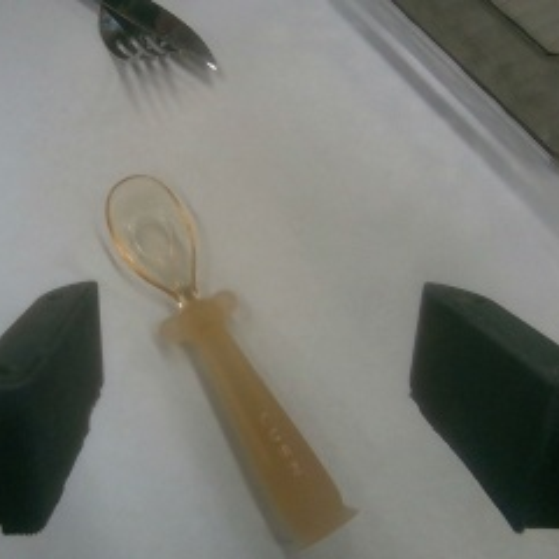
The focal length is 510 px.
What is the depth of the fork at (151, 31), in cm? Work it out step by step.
True size ~ 4.7 cm
Opposite edges: (100, 26), (197, 36)
Size in pixels = sqrt((197 - 100)**2 + (36 - 26)**2) = 98 px
Depth = focal length * true size / size in pixels = 510 * 4.7 / 98 = 24.5 cm
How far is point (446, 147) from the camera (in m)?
0.207
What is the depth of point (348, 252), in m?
0.187
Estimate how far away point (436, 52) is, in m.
0.228
